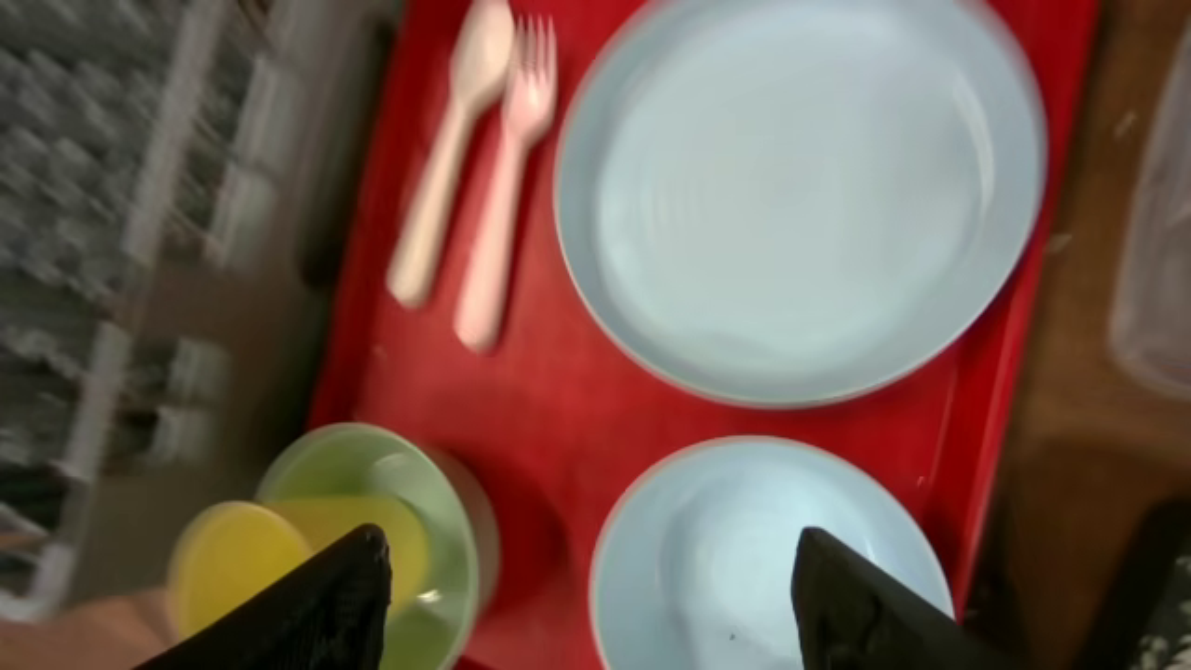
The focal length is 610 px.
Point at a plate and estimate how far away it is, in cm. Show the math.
Pixel: (801, 164)
Opposite edges: (555, 203), (1037, 203)
Apparent span = 1037 - 555 = 482 px
True span ≈ 18.5 cm
Distance from the camera = focal length · true span / apparent span = 610 · 18.5 / 482 = 23.4 cm
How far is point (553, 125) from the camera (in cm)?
29.6
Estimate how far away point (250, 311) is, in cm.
29.1
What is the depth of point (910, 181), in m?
0.240
